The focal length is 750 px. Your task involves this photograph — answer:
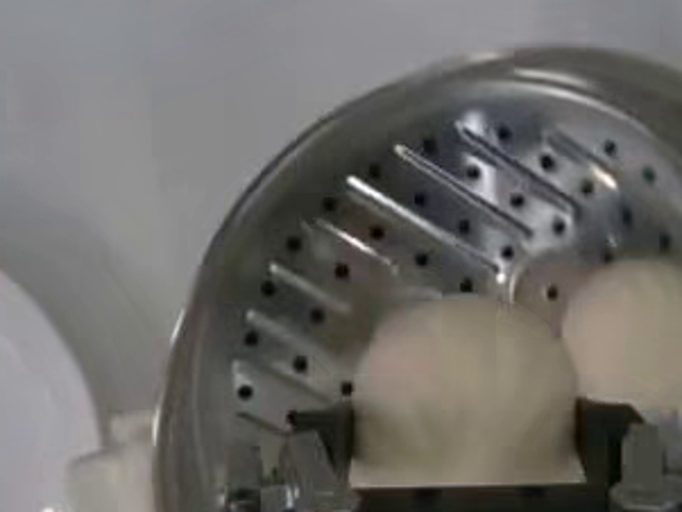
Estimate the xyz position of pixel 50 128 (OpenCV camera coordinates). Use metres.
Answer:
(-0.168, -0.075, 0.466)

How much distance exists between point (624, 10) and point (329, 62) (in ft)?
0.657

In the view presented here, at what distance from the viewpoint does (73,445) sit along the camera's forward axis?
46.8 cm

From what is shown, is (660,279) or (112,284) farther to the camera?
(112,284)

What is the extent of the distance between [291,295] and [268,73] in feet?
0.614

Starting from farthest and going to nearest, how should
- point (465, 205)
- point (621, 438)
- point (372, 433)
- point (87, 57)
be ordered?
1. point (87, 57)
2. point (465, 205)
3. point (372, 433)
4. point (621, 438)

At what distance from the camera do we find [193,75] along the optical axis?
468mm

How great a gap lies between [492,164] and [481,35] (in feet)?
0.570

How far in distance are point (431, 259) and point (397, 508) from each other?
0.604 feet

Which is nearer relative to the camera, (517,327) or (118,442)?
(517,327)

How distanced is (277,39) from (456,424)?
316 mm

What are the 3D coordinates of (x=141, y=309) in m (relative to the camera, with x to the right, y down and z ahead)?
(-0.121, 0.033, 0.484)

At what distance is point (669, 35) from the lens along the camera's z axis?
482 millimetres

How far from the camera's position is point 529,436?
0.222 m

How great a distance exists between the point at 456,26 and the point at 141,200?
0.225 m

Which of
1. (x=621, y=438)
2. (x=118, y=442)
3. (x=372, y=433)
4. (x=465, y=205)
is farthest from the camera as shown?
(x=465, y=205)

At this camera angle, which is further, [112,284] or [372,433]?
[112,284]

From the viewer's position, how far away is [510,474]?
221mm

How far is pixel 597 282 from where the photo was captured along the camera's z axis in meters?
0.329

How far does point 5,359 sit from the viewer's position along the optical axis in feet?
1.526

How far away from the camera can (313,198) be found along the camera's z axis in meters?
0.332

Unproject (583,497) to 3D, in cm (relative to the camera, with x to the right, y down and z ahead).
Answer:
(5.6, 5.6, 16.7)

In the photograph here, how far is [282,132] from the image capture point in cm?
47.6
